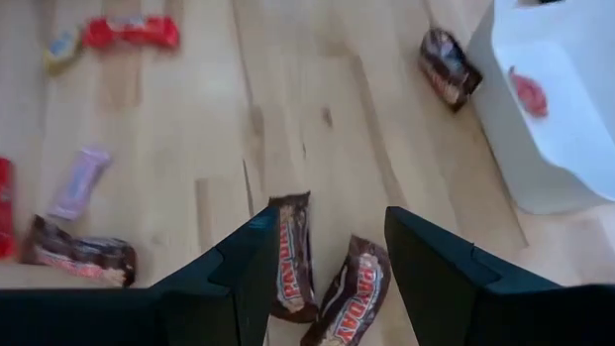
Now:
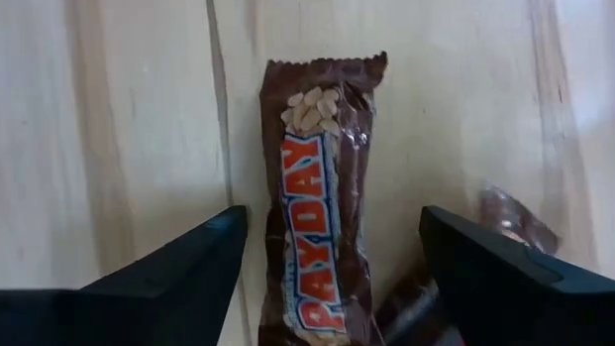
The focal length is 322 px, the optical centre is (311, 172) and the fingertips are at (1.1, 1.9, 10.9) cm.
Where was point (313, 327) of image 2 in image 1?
[288, 297]
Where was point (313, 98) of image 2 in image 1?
[285, 209]
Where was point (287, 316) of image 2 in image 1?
[279, 295]
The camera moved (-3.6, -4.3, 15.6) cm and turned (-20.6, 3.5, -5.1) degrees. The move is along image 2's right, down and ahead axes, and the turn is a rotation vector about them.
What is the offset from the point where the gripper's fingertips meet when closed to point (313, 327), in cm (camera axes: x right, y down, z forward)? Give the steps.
In image 1: (288, 297)
Lens distortion: small
With the camera's turn undone = (288, 297) rotated by (20.6, -3.5, 5.1) degrees = (265, 173)
Shift in y = 173 − 327 = -154 px
Pixels from centre = 173 − 172 = 1 px
Depth = (focal length × move down − pixels from centre × move ahead) / shift = (322 × (-4.3) − 1 × 15.6) / (-154) = (-1384.6 − 15.6) / (-154) = -1400.2 / (-154) = 9.1 cm
Right of the camera = (x − centre x) × depth / focal length = (313 − 311) × 9.1 / 322 = 0.1 cm
Down from the camera = (y − centre y) × depth / focal length = (327 − 172) × 9.1 / 322 = 4.4 cm
From the fingertips = (right, down, depth) − fingertips = (0.1, 4.4, 9.1) − (1.1, 1.9, 10.9) = (-1.0, 2.5, -1.8) cm
Between the fingers? maybe
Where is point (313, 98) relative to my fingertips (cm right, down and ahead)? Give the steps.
In image 1: (285, 209)
Lens distortion: small
With the camera's turn undone = (285, 209) rotated by (20.6, -3.5, 5.1) degrees = (266, 88)
Shift in x = 266 − 313 = -47 px
Pixels from centre = 266 − 311 = -45 px
Depth = (focal length × move right − pixels from centre × move ahead) / shift = (322 × (-3.6) − (-45) × 15.6) / (-47) = (-1159.2 − (-702)) / (-47) = -457.2 / (-47) = 9.7 cm
Right of the camera = (x − centre x) × depth / focal length = (313 − 311) × 9.7 / 322 = 0.1 cm
Down from the camera = (y − centre y) × depth / focal length = (98 − 172) × 9.7 / 322 = -2.2 cm
From the fingertips = (right, down, depth) − fingertips = (0.1, -2.2, 9.7) − (1.1, 1.9, 10.9) = (-1.0, -4.1, -1.2) cm
Between the fingers? no
